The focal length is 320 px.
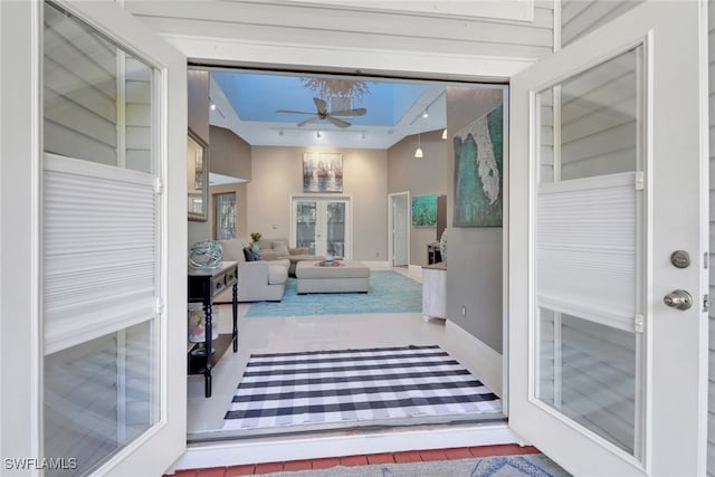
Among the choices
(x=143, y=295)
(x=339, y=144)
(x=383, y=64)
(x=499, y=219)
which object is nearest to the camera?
(x=143, y=295)

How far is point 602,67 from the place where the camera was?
4.53 feet

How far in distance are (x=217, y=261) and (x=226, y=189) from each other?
7.32m

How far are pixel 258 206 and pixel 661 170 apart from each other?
8.76 m

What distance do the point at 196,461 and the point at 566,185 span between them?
7.23ft

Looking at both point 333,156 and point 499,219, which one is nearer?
point 499,219

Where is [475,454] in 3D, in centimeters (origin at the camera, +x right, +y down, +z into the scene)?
(62, 113, 169)

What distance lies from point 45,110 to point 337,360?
2.47 m

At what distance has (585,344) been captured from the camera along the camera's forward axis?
1.49 meters

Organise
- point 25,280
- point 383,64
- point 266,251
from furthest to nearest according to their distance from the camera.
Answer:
point 266,251 > point 383,64 > point 25,280

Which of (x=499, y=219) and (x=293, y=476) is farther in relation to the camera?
(x=499, y=219)

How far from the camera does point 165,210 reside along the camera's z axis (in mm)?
1463

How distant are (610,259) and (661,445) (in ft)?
2.18

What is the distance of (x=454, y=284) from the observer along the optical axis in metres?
3.42

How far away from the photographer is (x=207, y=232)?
9.93 ft

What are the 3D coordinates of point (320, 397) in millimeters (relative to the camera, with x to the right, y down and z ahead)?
(-251, 1064, 2176)

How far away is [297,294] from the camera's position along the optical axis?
5598 mm

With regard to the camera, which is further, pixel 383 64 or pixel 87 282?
pixel 383 64

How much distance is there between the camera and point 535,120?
1639 millimetres

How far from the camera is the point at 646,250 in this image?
119cm

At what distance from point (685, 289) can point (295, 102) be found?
6.61 m

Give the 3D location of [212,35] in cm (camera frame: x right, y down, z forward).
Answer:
(-70, -98, 156)

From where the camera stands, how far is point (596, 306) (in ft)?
4.53
